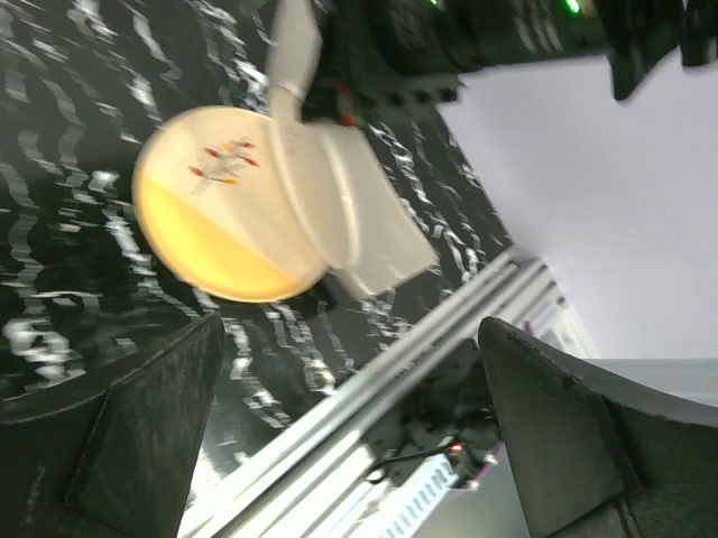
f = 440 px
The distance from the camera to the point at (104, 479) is 7.9cm.
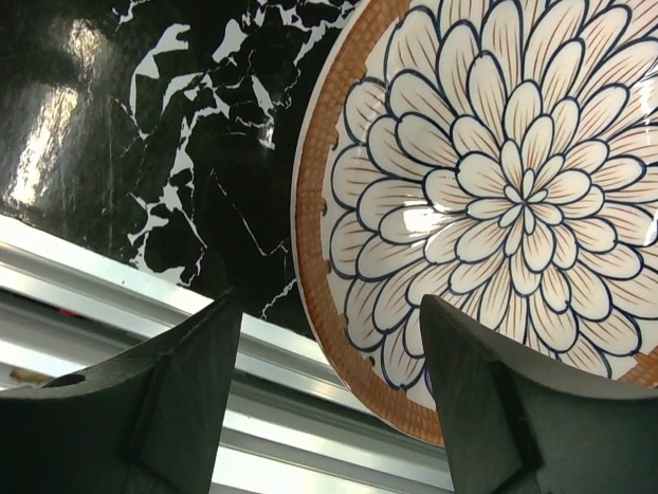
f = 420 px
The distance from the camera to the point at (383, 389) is 15.6cm.
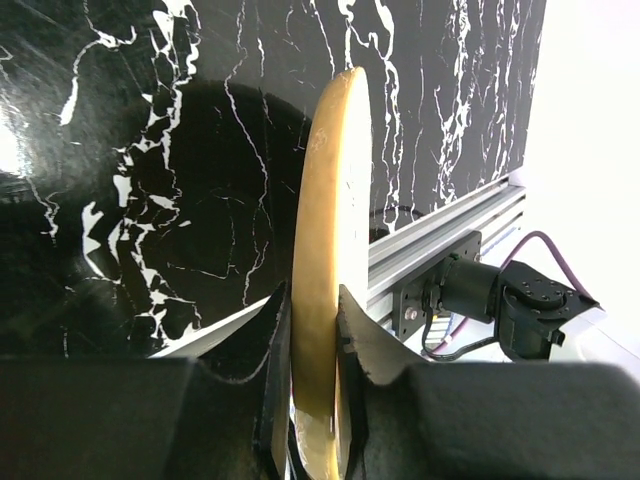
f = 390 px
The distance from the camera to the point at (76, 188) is 16.0cm.
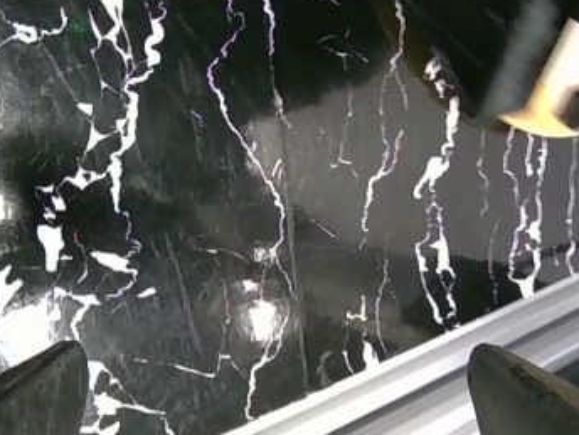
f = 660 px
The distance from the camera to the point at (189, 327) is 22.9cm.
